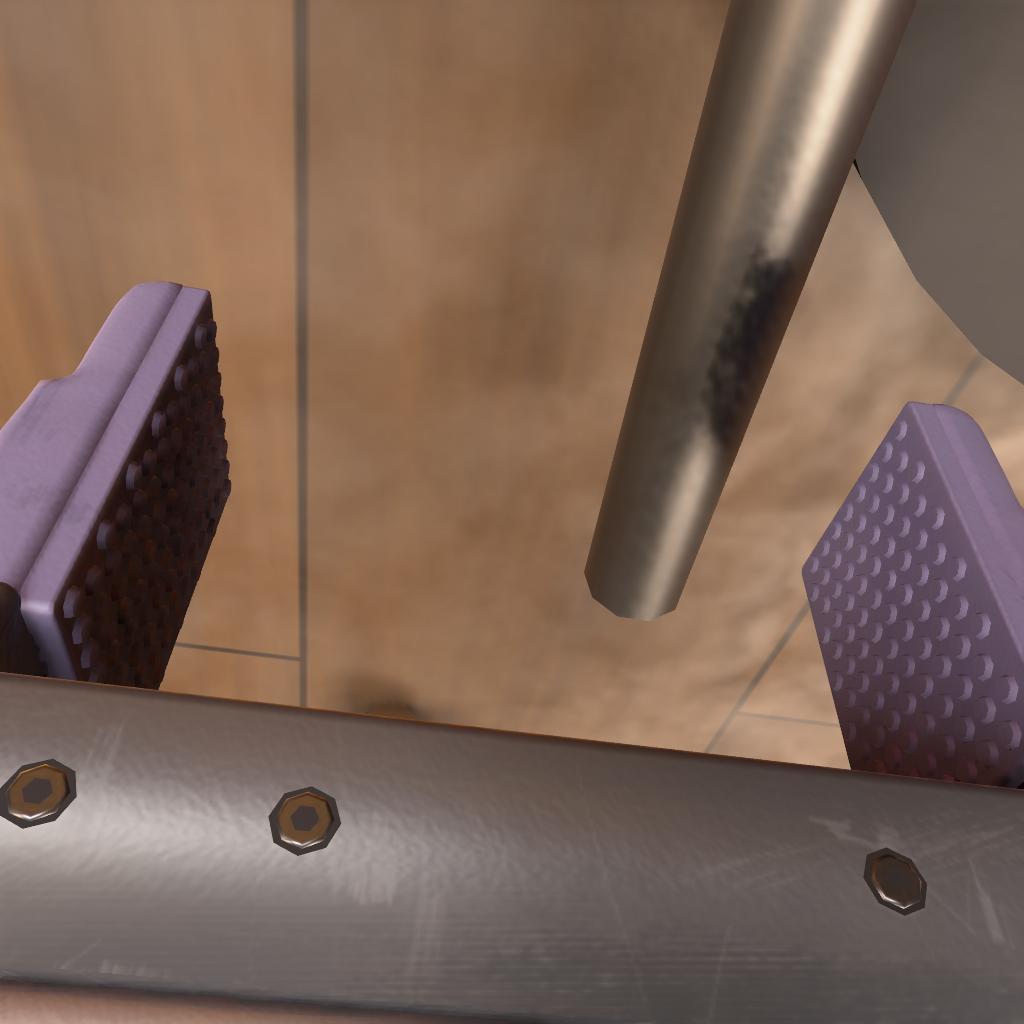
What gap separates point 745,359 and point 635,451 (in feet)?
0.084

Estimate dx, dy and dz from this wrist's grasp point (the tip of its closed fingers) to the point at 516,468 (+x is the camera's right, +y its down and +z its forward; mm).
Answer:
(-4, -1, 80)

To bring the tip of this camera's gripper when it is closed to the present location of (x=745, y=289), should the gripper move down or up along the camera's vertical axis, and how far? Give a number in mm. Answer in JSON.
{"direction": "up", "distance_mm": 19}

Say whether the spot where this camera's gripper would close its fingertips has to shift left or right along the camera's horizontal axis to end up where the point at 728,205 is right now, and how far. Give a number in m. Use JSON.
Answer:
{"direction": "right", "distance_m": 0.021}

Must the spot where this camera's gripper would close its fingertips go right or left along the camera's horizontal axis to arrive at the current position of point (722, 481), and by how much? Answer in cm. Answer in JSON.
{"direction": "right", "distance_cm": 2.9}

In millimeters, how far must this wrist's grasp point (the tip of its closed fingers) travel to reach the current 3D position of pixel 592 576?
45

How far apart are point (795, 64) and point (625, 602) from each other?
0.096 m

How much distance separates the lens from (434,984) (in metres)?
0.055

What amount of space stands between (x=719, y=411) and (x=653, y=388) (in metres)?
0.010

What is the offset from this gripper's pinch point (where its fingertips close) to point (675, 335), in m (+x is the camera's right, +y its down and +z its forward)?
(0.018, -0.015, -0.007)

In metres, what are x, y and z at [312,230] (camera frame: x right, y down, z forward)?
(-0.038, -0.054, 0.167)

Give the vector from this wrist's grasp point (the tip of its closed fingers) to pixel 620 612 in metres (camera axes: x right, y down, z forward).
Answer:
(0.015, 0.029, 0.036)

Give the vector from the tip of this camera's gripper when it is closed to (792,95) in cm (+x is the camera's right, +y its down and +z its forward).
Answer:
(2.6, -3.6, -3.5)

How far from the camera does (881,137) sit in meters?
0.119

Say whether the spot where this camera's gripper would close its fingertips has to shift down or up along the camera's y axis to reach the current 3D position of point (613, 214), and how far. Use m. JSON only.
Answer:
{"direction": "up", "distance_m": 0.046}

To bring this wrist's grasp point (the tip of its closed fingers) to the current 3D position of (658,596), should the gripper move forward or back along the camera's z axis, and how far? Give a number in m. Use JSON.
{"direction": "forward", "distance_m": 0.031}

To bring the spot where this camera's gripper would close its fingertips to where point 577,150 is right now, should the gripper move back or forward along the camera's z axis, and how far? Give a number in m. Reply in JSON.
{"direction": "forward", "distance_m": 0.023}

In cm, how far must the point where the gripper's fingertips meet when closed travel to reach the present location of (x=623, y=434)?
2.0

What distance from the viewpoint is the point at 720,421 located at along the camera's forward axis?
0.428 feet

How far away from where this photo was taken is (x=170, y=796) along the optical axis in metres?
0.060
